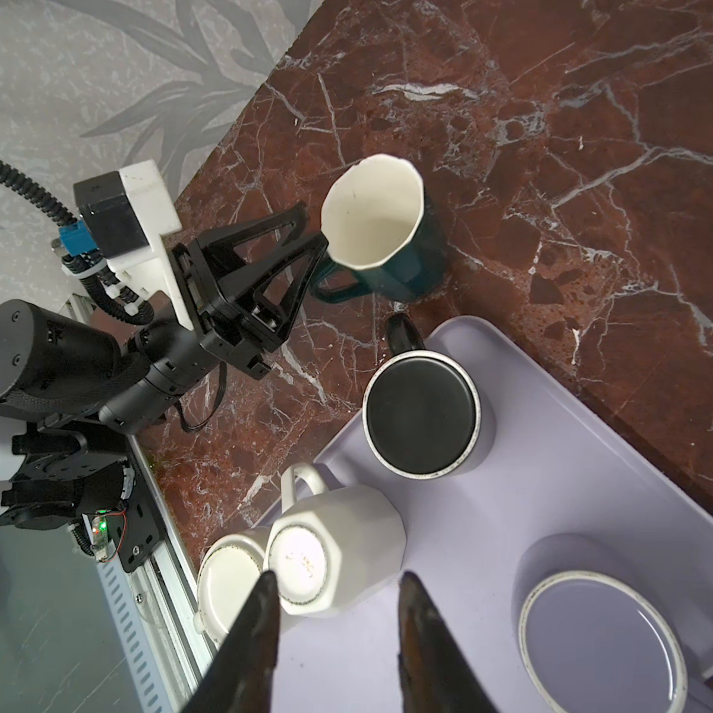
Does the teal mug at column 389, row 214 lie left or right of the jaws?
right
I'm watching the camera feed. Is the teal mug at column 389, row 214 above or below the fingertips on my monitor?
above
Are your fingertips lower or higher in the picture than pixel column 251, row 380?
lower
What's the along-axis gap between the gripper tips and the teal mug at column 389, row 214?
274 mm
